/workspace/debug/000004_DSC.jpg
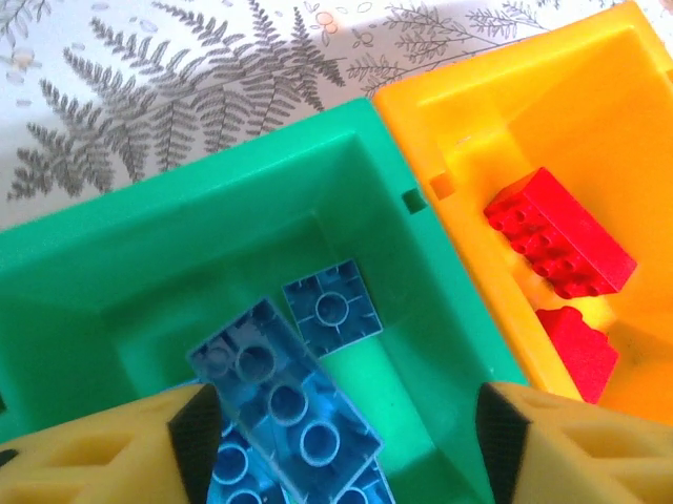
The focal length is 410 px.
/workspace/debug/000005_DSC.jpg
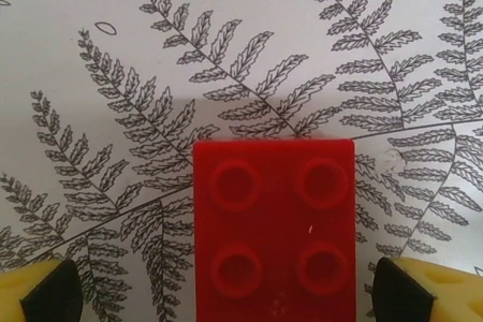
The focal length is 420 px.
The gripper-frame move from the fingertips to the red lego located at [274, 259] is 0.009 metres right, 0.014 metres up and 0.009 metres back.
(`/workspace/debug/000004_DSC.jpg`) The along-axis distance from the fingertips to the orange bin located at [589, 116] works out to 0.119 metres.
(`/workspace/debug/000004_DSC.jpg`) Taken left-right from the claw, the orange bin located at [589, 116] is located 0.108 metres right.
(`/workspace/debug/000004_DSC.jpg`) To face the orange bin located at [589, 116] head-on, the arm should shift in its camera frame up.
